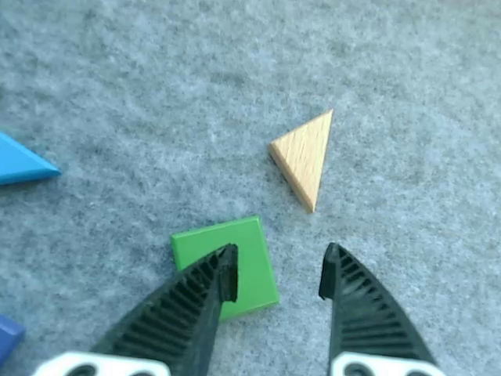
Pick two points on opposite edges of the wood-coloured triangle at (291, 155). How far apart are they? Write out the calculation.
Actual size ≈ 2.3 cm
Edge pixels: (270, 152), (323, 161)
Apparent size = √((323 − 270)² + (161 − 152)²) = 54 px
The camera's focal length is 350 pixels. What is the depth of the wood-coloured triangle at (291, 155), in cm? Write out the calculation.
Depth = focal length × actual size / apparent size = 350 × 2.3 / 54 = 14.9 cm
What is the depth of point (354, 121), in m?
0.170
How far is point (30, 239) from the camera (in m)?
0.130
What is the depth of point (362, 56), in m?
0.179
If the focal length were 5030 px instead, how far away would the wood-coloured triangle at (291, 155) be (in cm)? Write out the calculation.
Depth = focal length × actual size / apparent size = 5030 × 2.3 / 54 = 214.2 cm
